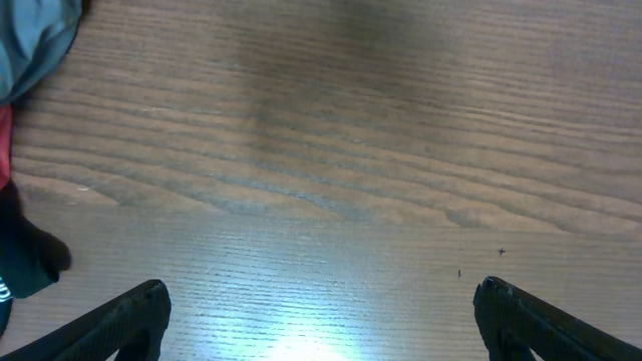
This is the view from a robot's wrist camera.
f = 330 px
to get to the fabric at (38, 23), which way does the gripper go and how far on each axis
Use a full sentence. Answer: The three-part move needed to put the fingertips on the fabric at (38, 23) is 0.167 m left, 0.072 m up and 0.141 m forward.
